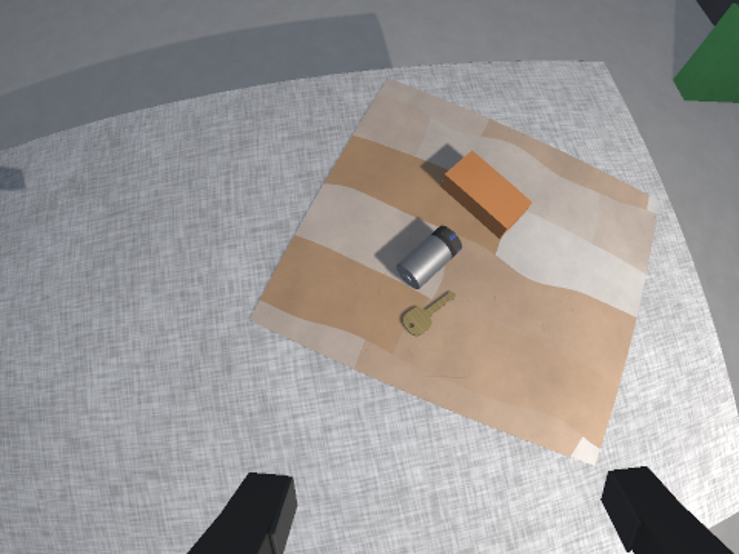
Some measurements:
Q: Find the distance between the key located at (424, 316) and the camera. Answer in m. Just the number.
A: 0.380
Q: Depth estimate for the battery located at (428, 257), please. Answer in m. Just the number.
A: 0.371
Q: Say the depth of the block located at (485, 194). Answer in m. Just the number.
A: 0.395
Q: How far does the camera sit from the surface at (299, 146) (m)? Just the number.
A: 0.431
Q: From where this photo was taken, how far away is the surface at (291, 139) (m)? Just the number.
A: 0.434
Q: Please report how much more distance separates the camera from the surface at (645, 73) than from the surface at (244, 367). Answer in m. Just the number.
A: 0.999
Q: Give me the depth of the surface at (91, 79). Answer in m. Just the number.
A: 1.277
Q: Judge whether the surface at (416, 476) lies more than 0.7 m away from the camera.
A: no
